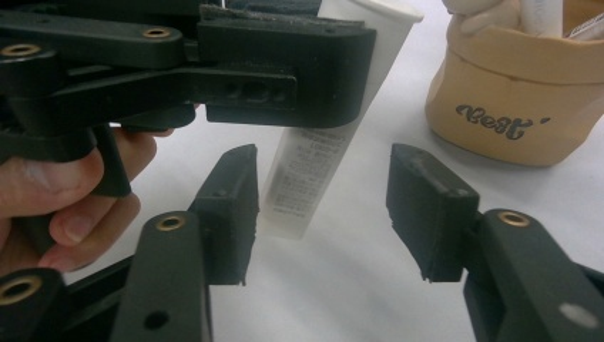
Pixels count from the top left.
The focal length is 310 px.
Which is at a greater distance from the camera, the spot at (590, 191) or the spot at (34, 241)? the spot at (590, 191)
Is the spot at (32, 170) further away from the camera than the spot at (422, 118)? nope
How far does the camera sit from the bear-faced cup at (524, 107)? 0.136 m
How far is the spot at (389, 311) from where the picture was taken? 0.143 m
